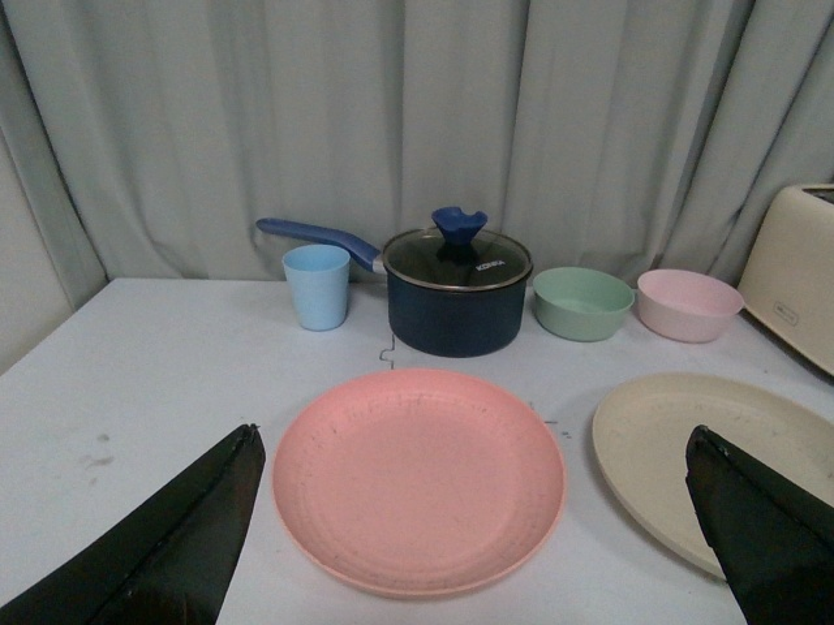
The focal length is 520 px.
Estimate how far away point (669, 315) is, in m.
0.60
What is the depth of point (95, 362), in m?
0.56
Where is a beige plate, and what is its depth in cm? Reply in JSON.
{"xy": [647, 417], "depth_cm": 47.5}
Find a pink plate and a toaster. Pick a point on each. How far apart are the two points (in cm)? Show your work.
Pink plate: at (418, 478), depth ≈ 42.7 cm
Toaster: at (786, 285), depth ≈ 59.4 cm
Offset across the image ≈ 45.7 cm
Depth offset = 59.4 - 42.7 = 16.7 cm
Distance = sqrt(offset across the image^2 + depth offset^2) = sqrt(45.7^2 + 16.7^2) = 48.7 cm
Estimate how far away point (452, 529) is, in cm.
38.6
